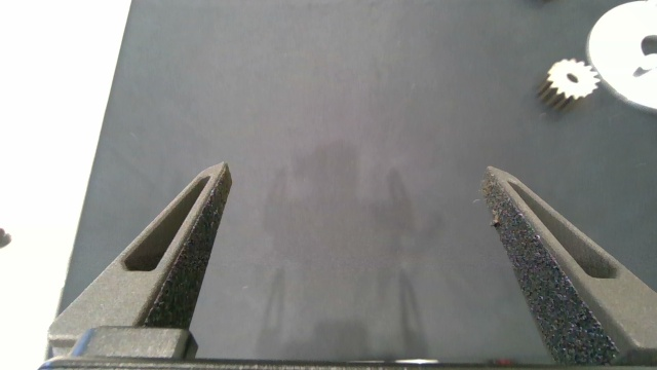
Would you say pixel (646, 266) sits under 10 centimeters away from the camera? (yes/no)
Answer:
no
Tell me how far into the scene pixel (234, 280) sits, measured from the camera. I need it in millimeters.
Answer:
The camera is 277 millimeters from pixel (234, 280).
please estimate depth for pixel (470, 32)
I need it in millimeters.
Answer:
Roughly 362 millimeters.
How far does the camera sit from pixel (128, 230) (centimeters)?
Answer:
It's 29.2 centimeters away.
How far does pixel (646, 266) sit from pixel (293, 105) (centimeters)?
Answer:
The distance is about 33.8 centimeters.
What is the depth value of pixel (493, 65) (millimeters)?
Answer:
Around 346 millimeters.
